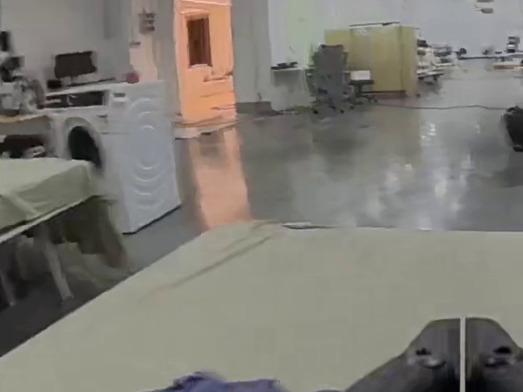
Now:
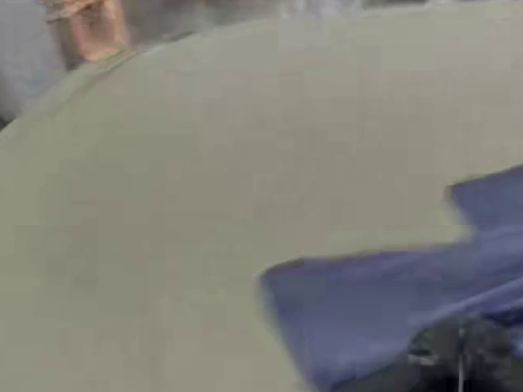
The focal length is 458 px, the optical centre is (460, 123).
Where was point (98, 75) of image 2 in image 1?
[228, 249]
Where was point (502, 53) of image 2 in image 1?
out of view
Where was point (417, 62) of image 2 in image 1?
out of view
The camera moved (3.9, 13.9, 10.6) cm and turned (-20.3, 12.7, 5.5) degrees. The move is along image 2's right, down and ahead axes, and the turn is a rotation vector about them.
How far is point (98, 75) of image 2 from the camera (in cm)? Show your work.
Match in image 1: (228, 249)
Lens distortion: too large to triangulate
Estimated depth ≈ 84.2 cm
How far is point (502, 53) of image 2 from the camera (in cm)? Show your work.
Match in image 1: out of view, so can't triangulate
Estimated depth ≈ 77.1 cm
